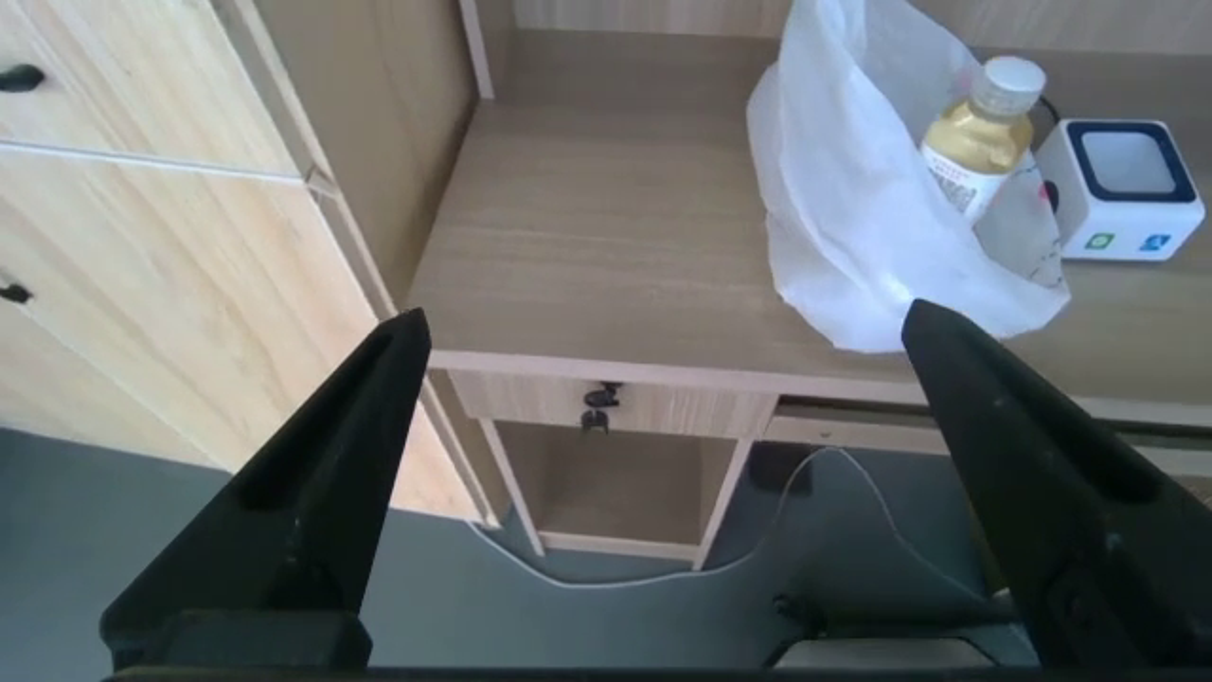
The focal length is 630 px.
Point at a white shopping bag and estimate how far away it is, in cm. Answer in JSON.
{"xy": [877, 247], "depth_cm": 43.9}
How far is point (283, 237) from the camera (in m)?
0.490
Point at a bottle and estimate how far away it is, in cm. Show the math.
Pixel: (978, 139)
Opposite edges: (949, 107), (1020, 156)
Apparent size = sqrt((1020 - 949)**2 + (156 - 107)**2) = 86 px
Real size ~ 5.6 cm
Depth = focal length * real size / apparent size = 630 * 5.6 / 86 = 41.0 cm
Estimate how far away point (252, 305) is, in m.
0.584
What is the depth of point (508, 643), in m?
1.011
